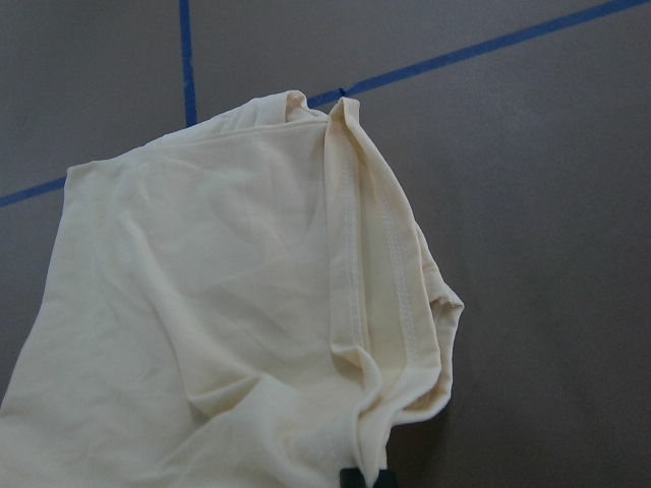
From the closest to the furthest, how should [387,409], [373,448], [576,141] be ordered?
[373,448], [387,409], [576,141]

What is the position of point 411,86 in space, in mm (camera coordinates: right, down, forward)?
(62, -114, 344)

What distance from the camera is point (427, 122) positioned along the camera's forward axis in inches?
12.97

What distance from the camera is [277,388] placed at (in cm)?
27.8

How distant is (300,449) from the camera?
0.240 m

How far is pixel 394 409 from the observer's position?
0.759 feet

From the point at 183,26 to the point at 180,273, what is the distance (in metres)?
0.248

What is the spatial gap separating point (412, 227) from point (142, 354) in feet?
0.658

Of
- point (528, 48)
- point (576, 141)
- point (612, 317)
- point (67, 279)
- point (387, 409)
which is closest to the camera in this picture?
point (387, 409)

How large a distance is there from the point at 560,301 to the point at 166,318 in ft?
0.813

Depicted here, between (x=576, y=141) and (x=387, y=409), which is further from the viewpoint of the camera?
(x=576, y=141)

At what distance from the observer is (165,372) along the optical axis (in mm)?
311

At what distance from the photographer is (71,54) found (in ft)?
1.536

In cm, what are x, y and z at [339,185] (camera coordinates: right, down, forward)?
(0.8, -3.8, 31.4)

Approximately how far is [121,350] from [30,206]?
0.567ft

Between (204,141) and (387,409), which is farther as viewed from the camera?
(204,141)

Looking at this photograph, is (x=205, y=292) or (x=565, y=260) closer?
(x=565, y=260)

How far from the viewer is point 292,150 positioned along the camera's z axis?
335 millimetres

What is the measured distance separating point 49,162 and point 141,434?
26.2cm

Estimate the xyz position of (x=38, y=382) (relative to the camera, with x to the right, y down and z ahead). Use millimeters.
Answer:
(-207, 101, 336)

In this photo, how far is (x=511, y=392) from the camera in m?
0.255

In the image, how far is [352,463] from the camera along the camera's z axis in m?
0.201

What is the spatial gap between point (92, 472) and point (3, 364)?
0.406 feet
